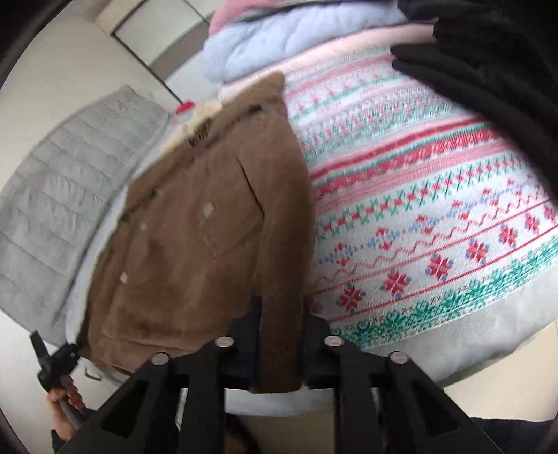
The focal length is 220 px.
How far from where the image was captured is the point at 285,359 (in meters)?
0.077

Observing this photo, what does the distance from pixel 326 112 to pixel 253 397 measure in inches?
13.05

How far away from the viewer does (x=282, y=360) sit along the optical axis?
0.077m

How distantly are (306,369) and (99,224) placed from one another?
3.376 feet

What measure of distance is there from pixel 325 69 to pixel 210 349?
53.7cm

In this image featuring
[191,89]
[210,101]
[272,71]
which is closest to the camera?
[272,71]

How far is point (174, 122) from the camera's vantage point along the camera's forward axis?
131.5cm

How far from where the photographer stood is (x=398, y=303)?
0.104 meters

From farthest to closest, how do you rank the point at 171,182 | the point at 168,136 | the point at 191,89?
1. the point at 191,89
2. the point at 168,136
3. the point at 171,182

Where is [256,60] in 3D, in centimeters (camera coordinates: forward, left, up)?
(42.7, 6.3, 49.8)

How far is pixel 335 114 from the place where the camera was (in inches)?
9.56

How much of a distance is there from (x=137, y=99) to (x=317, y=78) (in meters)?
1.622

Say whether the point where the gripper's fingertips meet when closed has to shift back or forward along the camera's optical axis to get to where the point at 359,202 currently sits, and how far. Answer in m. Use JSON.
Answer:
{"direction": "forward", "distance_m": 0.026}

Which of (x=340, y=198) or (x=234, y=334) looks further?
(x=340, y=198)

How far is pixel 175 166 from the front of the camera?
1.308ft

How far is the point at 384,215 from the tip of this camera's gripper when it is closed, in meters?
0.091

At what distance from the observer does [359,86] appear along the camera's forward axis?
0.252m

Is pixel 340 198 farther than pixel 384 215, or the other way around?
pixel 340 198

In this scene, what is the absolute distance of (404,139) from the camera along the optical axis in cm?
16.1

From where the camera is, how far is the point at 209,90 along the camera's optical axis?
1.771 metres

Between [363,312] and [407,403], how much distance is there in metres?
0.074

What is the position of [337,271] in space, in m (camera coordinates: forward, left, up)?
(0.137, -0.037, -0.018)

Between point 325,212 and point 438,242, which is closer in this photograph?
point 438,242

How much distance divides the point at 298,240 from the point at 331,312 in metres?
0.049

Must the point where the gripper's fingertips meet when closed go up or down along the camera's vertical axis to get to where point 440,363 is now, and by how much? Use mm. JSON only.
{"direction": "down", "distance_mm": 27}

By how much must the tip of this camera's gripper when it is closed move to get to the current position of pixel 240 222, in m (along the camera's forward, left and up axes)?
(0.033, 0.031, 0.053)

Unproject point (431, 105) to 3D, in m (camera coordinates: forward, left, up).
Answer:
(0.161, -0.172, 0.157)
